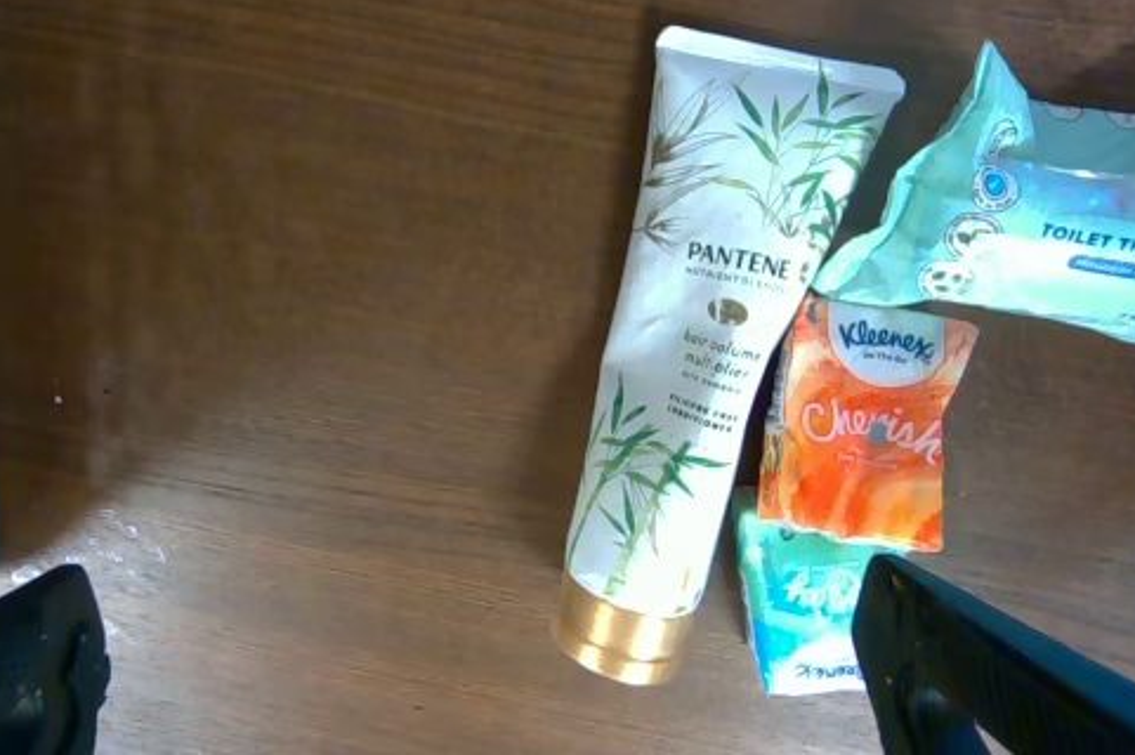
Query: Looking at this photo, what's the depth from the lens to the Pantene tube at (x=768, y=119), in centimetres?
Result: 23.4 cm
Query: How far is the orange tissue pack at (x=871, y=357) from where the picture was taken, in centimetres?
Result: 23.9 cm
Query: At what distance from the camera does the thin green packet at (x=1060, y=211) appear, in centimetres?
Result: 21.0 cm
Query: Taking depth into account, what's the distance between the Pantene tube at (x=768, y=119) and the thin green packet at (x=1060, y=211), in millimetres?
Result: 83 mm
